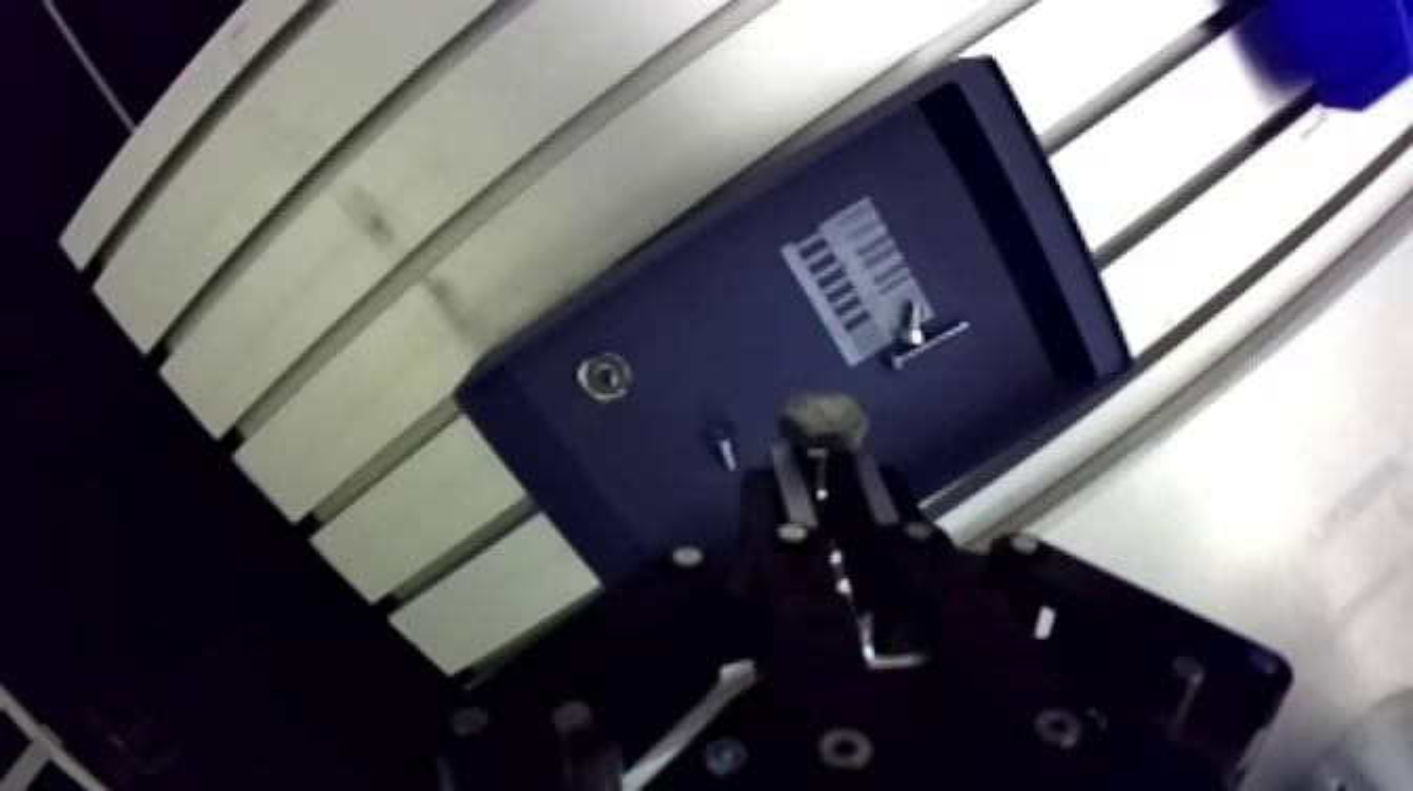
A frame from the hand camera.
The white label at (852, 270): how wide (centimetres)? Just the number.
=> 4
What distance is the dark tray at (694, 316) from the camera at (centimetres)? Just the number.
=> 28
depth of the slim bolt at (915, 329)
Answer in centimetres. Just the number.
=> 27
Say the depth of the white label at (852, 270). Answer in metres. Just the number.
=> 0.27
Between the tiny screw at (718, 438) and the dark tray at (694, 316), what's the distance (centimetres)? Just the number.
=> 5
